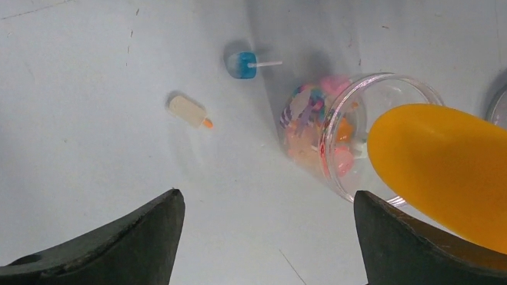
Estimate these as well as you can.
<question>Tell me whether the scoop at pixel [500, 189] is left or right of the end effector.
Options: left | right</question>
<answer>right</answer>
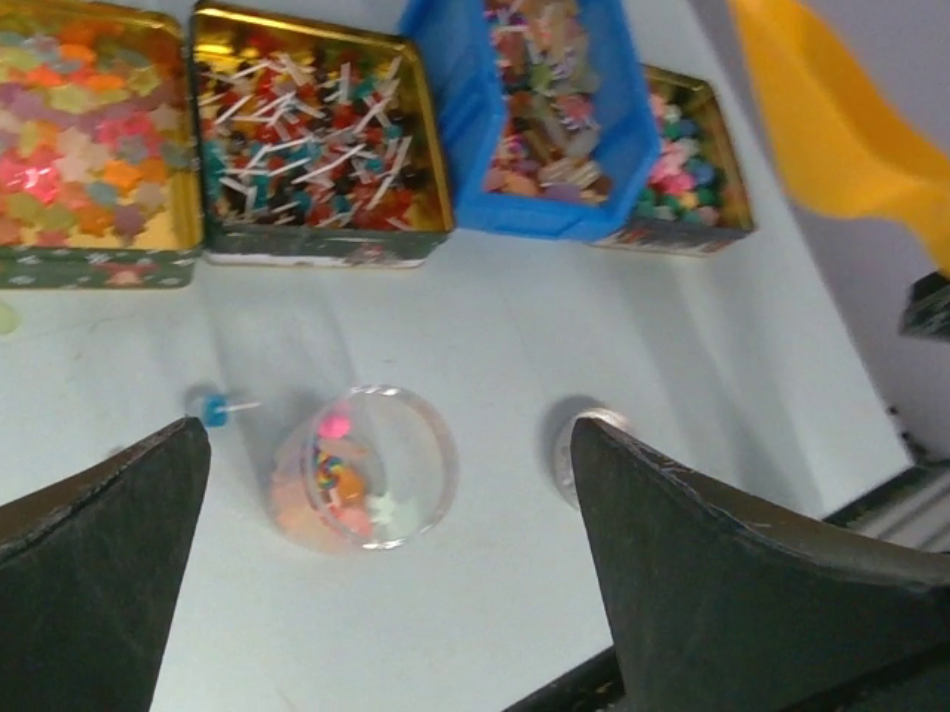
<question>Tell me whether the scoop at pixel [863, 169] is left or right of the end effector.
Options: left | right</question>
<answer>right</answer>
